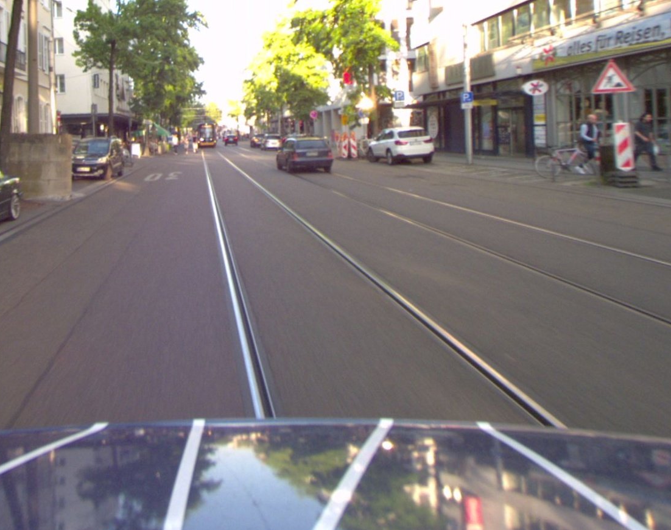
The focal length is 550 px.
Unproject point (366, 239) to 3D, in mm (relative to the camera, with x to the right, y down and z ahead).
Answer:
(386, -407, 8897)

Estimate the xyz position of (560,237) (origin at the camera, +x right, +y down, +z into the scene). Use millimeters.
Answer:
(3103, -489, 9177)

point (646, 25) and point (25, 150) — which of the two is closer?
point (25, 150)

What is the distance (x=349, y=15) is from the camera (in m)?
30.2

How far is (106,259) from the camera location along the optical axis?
7393 mm

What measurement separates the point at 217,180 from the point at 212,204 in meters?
7.18

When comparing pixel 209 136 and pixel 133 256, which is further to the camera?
pixel 209 136

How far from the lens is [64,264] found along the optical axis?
7.31 m

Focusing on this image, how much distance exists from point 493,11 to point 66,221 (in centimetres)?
2291

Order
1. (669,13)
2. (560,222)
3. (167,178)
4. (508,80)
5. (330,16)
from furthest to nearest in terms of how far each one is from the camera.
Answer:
(330,16)
(508,80)
(167,178)
(669,13)
(560,222)

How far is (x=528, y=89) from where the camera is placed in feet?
78.4

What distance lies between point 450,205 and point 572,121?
14.1m

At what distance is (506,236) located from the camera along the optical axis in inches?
365

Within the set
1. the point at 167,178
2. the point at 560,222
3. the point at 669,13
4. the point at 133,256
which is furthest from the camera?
the point at 167,178

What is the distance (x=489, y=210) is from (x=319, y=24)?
25226 mm

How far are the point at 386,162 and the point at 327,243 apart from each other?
22.0m

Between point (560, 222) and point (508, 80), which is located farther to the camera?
point (508, 80)

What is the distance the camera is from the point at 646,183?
16.2 m

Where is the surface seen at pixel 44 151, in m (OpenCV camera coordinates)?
(-8.01, -2.93, 13.78)

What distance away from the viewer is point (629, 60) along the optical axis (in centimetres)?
2025

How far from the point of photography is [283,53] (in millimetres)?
47483

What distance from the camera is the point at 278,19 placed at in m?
49.4

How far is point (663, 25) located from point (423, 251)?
1479 cm
